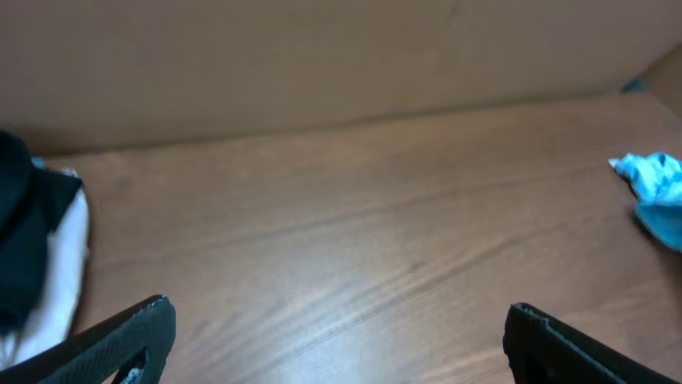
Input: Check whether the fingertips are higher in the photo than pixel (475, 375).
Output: Yes.
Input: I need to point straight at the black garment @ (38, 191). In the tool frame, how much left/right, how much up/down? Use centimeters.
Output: Move 28.6 cm to the left and 6.9 cm down.
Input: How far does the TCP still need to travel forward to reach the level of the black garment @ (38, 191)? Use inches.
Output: 8.6 in forward.
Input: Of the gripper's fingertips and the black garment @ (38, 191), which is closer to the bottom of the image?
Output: The gripper's fingertips are closer to the bottom edge than the black garment @ (38, 191).
